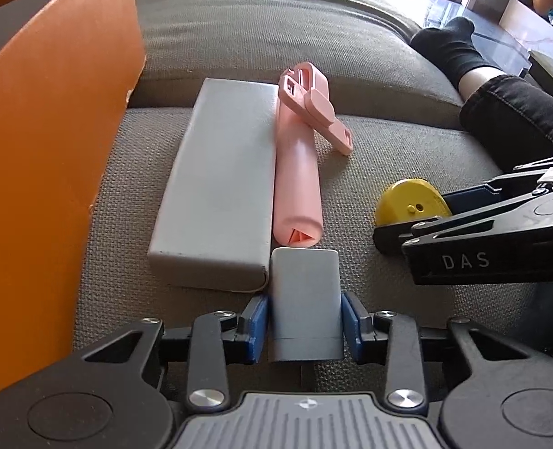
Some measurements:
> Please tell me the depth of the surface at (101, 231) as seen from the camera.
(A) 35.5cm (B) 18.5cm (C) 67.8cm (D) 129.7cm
B
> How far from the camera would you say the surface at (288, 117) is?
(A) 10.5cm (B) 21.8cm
B
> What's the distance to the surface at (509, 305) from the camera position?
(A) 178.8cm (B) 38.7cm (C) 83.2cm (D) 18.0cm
D
